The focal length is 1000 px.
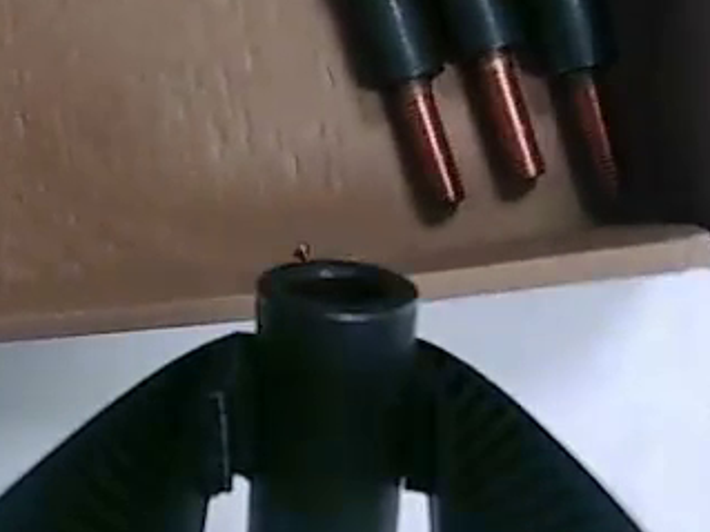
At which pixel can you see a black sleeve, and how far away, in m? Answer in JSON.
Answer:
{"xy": [328, 461], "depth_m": 0.129}

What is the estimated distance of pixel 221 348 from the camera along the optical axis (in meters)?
0.13

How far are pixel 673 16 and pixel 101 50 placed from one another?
14.2 cm

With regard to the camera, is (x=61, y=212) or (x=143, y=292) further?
(x=61, y=212)

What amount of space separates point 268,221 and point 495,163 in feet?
0.20

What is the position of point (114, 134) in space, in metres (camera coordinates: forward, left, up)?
(0.261, 0.063, 0.034)

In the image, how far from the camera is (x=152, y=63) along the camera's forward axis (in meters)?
0.26

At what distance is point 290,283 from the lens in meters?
0.14

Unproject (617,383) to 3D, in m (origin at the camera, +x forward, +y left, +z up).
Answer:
(0.243, -0.063, -0.028)

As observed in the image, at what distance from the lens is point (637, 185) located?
9.28 inches

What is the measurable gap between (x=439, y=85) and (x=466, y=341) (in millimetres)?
64

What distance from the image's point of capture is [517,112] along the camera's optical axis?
23.7cm

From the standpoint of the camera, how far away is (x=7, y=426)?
0.886 ft

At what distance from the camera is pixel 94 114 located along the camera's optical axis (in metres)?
0.26

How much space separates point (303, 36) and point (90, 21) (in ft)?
0.19

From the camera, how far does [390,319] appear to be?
0.411ft

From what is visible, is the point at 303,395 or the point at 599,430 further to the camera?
the point at 599,430
